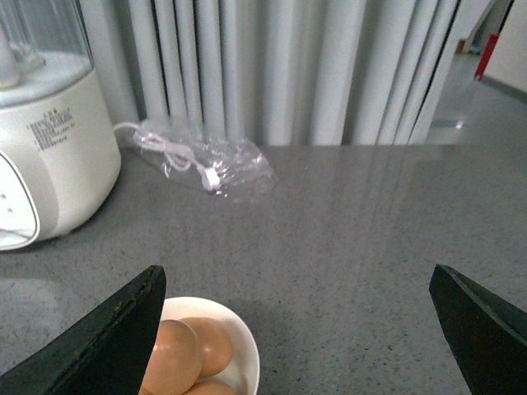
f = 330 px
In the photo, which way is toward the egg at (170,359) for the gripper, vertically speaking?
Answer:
down
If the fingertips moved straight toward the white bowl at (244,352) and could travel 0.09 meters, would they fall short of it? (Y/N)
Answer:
Y.
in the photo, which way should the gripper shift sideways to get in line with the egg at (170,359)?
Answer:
left
